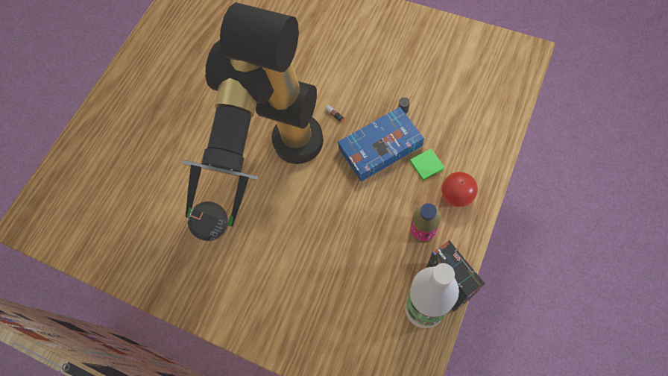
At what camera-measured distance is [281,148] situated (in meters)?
1.120

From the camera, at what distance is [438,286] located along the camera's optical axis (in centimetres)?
74.4

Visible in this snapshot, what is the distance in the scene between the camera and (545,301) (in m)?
1.676

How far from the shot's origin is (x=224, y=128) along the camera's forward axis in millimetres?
818

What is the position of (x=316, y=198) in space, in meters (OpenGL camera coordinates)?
(-0.038, -0.023, -1.106)

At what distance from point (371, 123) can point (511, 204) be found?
901mm

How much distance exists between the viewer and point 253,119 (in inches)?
47.00

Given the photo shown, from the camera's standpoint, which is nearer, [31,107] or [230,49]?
[230,49]

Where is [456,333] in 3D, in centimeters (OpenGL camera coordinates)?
(23.5, -28.0, -97.8)

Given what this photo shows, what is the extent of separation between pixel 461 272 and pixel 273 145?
506 mm

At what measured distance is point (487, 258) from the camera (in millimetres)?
1744

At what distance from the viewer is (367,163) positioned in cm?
108.7

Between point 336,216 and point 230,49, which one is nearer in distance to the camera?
point 230,49

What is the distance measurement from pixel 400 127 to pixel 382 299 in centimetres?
37.0

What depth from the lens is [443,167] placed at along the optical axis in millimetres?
1103

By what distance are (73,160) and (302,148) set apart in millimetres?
543

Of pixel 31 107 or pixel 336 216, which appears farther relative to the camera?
pixel 31 107

